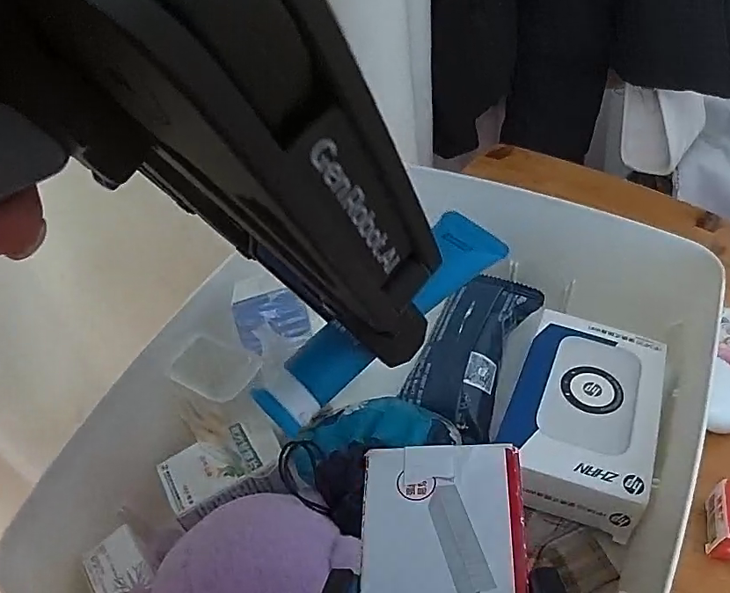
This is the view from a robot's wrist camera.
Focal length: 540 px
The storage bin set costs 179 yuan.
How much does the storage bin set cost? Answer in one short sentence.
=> The storage bin set costs 179 yuan.
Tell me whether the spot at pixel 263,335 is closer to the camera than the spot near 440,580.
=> no
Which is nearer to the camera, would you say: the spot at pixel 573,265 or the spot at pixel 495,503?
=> the spot at pixel 495,503
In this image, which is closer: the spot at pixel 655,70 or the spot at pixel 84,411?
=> the spot at pixel 84,411
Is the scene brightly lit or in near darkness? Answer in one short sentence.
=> The scene is brightly lit.
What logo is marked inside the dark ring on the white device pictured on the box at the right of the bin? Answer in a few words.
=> The HP logo
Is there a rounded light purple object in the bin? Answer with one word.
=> Yes
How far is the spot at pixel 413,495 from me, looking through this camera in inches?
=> 4.7 inches
